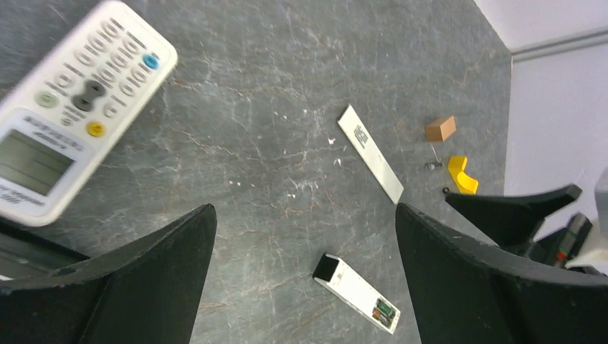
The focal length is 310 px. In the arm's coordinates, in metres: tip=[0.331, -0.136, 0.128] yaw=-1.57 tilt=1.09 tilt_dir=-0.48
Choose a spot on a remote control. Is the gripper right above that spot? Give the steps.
Remote control: pixel (70, 109)
Spot straight below the gripper: (202, 200)
Gap right in the picture ≈ -0.084 m
Gap up in the picture ≈ 0.054 m
Picture right, in the arm's axes = (cos(yaw), sin(yaw)) = (cos(-1.57), sin(-1.57)) = (0.001, -1.000)
Picture up, in the arm's axes = (-sin(yaw), cos(yaw)) = (1.000, 0.001)
Move = gap right · picture right + gap up · picture up = -0.084 · (0.001, -1.000) + 0.054 · (1.000, 0.001) = (0.054, 0.084) m
Goal = tip + move = (0.331, -0.136) + (0.054, 0.084) = (0.385, -0.052) m
Length of the move = √(0.054² + 0.084²) = 0.100 m
Lined up (within 0.02 m)? 0.100 ≥ 0.02, so no
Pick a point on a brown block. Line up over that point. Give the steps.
Brown block: pixel (439, 129)
Spot straight below the gripper: (202, 200)
Gap right in the picture ≈ 0.343 m
Gap up in the picture ≈ 0.088 m
Picture right, in the arm's axes = (cos(yaw), sin(yaw)) = (cos(-1.57), sin(-1.57)) = (0.001, -1.000)
Picture up, in the arm's axes = (-sin(yaw), cos(yaw)) = (1.000, 0.001)
Move = gap right · picture right + gap up · picture up = 0.343 · (0.001, -1.000) + 0.088 · (1.000, 0.001) = (0.088, -0.343) m
Goal = tip + move = (0.331, -0.136) + (0.088, -0.343) = (0.419, -0.479) m
Length of the move = √(0.088² + (-0.343)²) = 0.354 m
Lined up already (within 0.02 m)? 0.354 ≥ 0.02, so no
